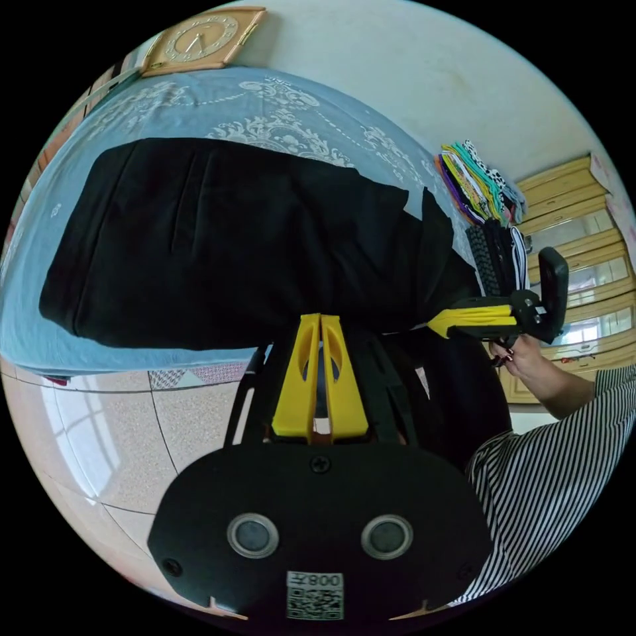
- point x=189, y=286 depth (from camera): 18.5 cm
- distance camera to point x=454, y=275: 56.5 cm
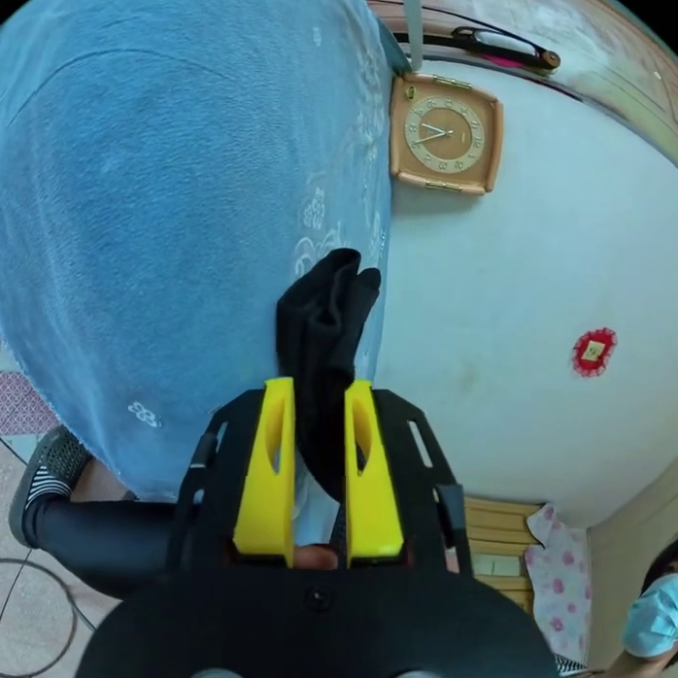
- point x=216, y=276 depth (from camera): 17.9 cm
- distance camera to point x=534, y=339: 142.4 cm
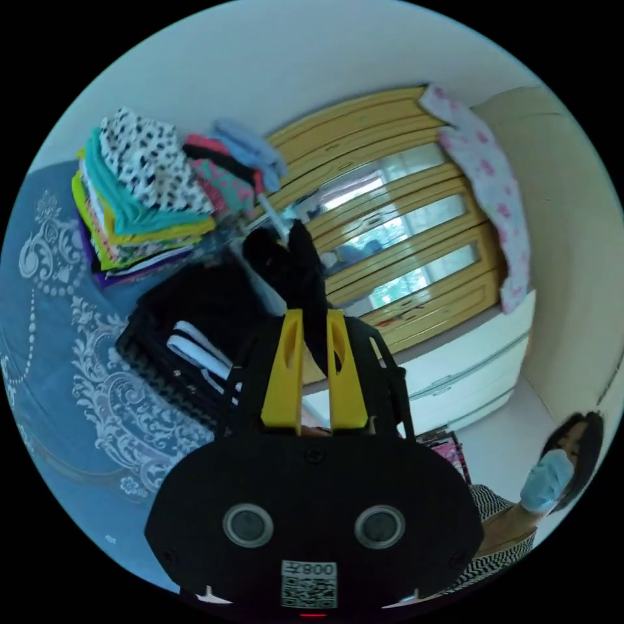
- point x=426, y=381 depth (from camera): 199.1 cm
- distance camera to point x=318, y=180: 114.8 cm
